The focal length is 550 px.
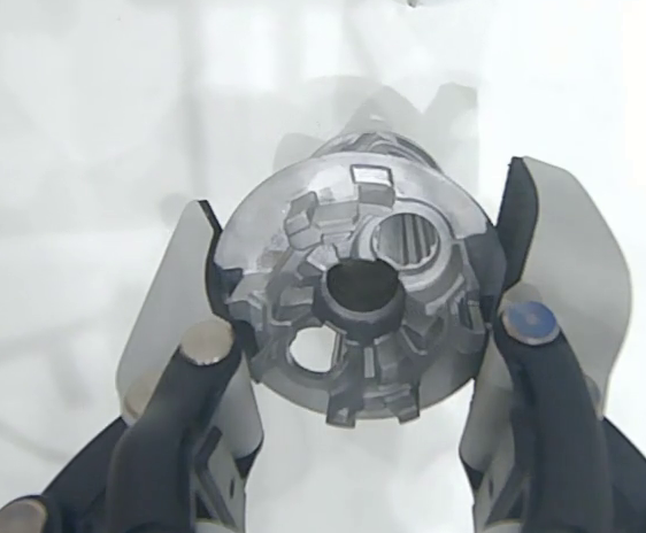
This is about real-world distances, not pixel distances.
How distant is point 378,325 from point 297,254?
0.061 ft

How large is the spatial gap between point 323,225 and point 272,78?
67 millimetres

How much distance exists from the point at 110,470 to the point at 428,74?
0.112m

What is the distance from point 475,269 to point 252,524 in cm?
16.3

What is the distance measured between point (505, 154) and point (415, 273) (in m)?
0.071

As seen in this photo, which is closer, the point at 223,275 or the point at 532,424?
the point at 532,424

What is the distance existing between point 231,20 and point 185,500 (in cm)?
11.3

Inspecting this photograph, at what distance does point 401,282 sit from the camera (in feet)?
0.309

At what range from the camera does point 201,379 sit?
88 mm

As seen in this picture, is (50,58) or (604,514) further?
(50,58)

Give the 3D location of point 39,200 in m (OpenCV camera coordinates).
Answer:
(-0.083, -0.018, 0.168)

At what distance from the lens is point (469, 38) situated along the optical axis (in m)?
0.136

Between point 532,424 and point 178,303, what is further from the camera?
point 178,303

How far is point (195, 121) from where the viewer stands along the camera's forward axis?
0.504 ft

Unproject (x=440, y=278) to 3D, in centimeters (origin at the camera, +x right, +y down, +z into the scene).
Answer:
(1.9, 0.3, 9.5)

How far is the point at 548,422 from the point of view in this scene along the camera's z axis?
0.073m

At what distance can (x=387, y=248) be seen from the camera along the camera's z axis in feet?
0.315

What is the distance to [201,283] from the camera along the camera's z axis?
10.2 centimetres

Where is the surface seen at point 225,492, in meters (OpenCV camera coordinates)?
(-0.014, 0.033, 0.088)

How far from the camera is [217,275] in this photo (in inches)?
4.18

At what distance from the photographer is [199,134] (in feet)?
0.509

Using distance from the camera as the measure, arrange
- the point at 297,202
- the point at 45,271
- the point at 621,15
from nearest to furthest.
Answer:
the point at 297,202
the point at 621,15
the point at 45,271

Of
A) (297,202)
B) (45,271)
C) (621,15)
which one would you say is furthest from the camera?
(45,271)
